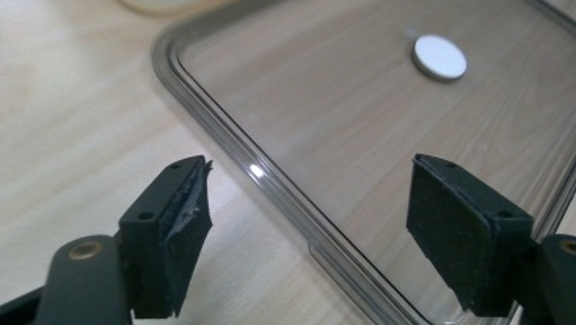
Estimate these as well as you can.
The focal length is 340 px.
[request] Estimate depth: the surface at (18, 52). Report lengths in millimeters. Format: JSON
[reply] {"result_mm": 155}
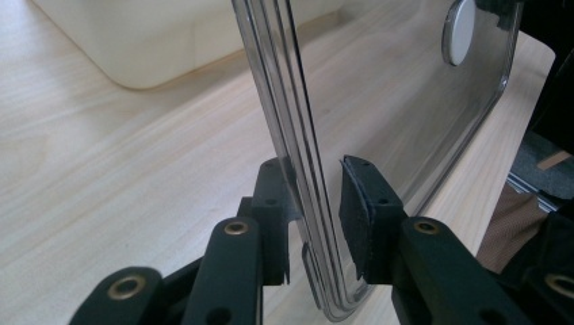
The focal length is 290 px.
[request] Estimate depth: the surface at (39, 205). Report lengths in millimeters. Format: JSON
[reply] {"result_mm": 161}
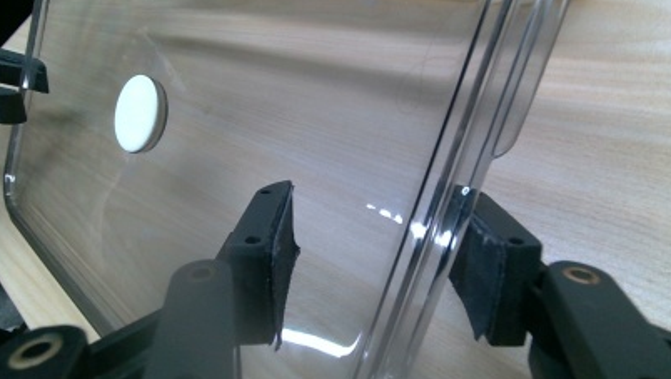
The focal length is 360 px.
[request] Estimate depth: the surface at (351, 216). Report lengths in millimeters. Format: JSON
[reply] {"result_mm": 135}
